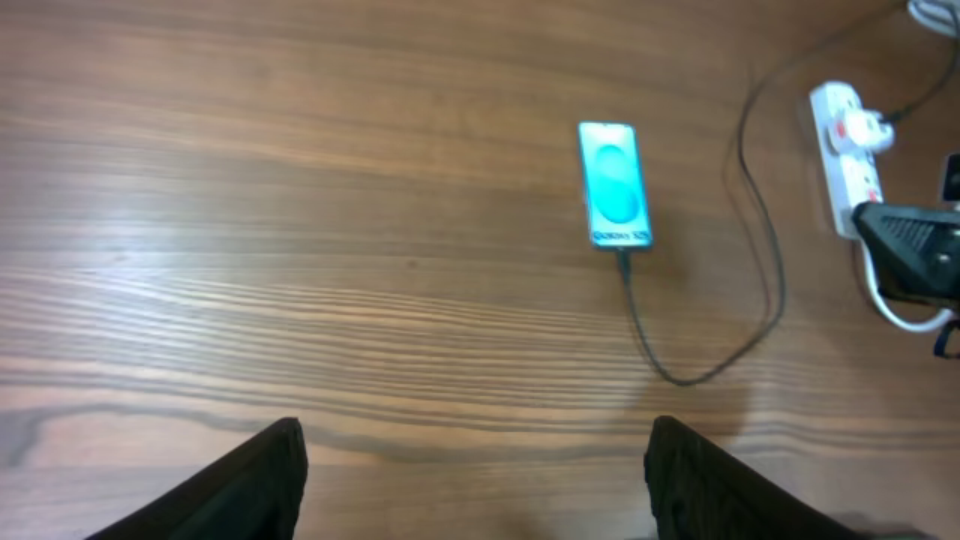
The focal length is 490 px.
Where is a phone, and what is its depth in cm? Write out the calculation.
Location: (618, 216)
Edges: (605, 123), (623, 248)
Apparent span = √((623 - 605)² + (248 - 123)²) = 126 px
Physical span ≈ 14.5 cm
Depth = focal length × physical span / apparent span = 490 × 14.5 / 126 = 56.4 cm
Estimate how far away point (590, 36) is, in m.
0.581
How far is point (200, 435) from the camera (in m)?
0.392
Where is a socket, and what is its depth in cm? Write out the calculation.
Location: (848, 167)
Edges: (822, 164), (872, 154)
Apparent span = √((872 - 822)² + (164 - 154)²) = 51 px
Physical span ≈ 6.2 cm
Depth = focal length × physical span / apparent span = 490 × 6.2 / 51 = 59.6 cm
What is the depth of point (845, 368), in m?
0.556
